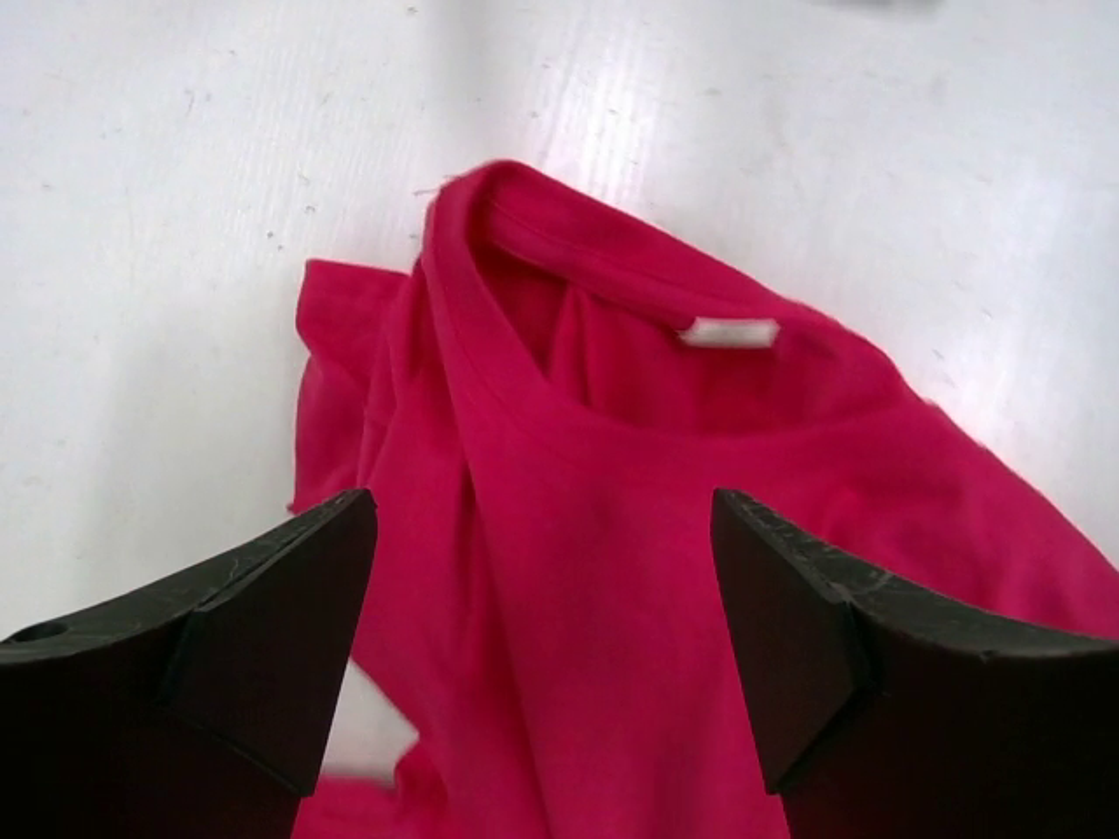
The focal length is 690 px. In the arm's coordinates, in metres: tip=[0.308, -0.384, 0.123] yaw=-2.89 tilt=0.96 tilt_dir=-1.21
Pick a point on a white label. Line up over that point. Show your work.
White label: pixel (708, 331)
Going straight down, the gripper lands at: (582, 492)
Gap right in the image ≈ 0.042 m
Gap up in the image ≈ 0.053 m
Image right, in the arm's axes = (cos(yaw), sin(yaw)) = (cos(-2.89), sin(-2.89)) = (-0.969, -0.249)
Image up, in the arm's axes = (-sin(yaw), cos(yaw)) = (0.249, -0.969)
Move = gap right · image right + gap up · image up = 0.042 · (-0.969, -0.249) + 0.053 · (0.249, -0.969) = (-0.028, -0.062) m
New position = tip + move = (0.308, -0.384) + (-0.028, -0.062) = (0.280, -0.446) m
Distance to move = √((-0.028)² + (-0.062)²) = 0.068 m
Lined up to begin with (within 0.02 m)? 0.068 ≥ 0.02, so no
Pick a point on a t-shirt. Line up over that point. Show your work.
T-shirt: pixel (530, 401)
Going straight down, the gripper lands at: (582, 492)
Gap right in the image ≈ -0.017 m
Gap up in the image ≈ 0.030 m
Image right, in the arm's axes = (cos(yaw), sin(yaw)) = (cos(-2.89), sin(-2.89)) = (-0.969, -0.249)
Image up, in the arm's axes = (-sin(yaw), cos(yaw)) = (0.249, -0.969)
Move = gap right · image right + gap up · image up = -0.017 · (-0.969, -0.249) + 0.030 · (0.249, -0.969) = (0.024, -0.025) m
New position = tip + move = (0.308, -0.384) + (0.024, -0.025) = (0.332, -0.409) m
Distance to move = √(0.024² + (-0.025)²) = 0.035 m
Lined up to begin with (within 0.02 m)? 0.035 ≥ 0.02, so no
